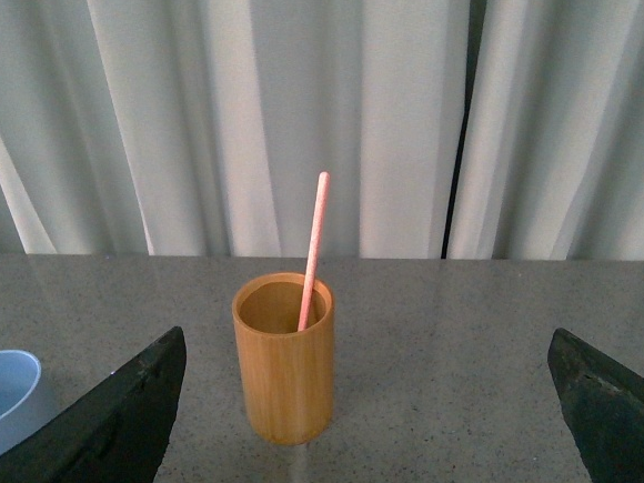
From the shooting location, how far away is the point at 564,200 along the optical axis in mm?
591

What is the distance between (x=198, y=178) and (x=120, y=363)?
0.900 feet

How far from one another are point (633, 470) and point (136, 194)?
62.7 cm

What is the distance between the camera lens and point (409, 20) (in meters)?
0.479

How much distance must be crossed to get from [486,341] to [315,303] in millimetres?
230

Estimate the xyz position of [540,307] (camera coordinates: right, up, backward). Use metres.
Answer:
(0.273, -0.082, -0.550)

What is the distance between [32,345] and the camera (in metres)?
0.501

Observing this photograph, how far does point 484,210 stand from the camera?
1.979 feet

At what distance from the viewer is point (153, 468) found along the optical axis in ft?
0.285

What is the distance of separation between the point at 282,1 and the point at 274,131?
0.475ft

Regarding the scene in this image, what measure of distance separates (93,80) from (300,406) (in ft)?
1.627

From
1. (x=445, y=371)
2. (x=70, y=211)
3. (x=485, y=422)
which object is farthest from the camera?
(x=70, y=211)

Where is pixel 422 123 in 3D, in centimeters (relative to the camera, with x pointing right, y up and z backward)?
(12.3, 14.4, -54.0)

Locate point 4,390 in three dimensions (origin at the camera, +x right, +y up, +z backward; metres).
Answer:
(-0.256, -0.120, -0.354)

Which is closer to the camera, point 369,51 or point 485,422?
point 485,422

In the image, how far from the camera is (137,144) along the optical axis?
22.20 inches

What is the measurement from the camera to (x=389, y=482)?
35.2cm

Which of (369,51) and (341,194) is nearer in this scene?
(369,51)

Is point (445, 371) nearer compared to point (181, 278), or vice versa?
point (445, 371)

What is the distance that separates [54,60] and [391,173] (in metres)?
0.455

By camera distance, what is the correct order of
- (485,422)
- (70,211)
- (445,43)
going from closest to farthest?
(485,422) < (445,43) < (70,211)

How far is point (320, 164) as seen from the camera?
0.595 metres

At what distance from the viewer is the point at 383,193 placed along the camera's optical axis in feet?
1.967
